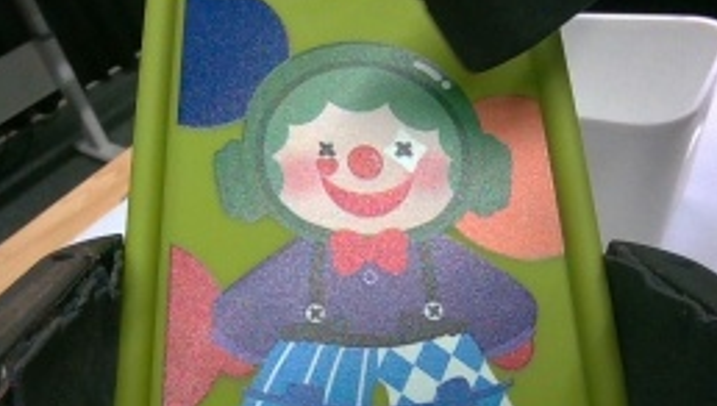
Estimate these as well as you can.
Could you work out the distance between point (279, 23) and point (54, 307) in inches? Leave out the unit.
Answer:
2.3
What depth would a depth sensor at the camera report for point (598, 154) in inches? Leave out the unit.
Answer:
10.6
Okay, point (279, 23) versus point (54, 307): which one's closer to the camera?
Answer:
point (54, 307)
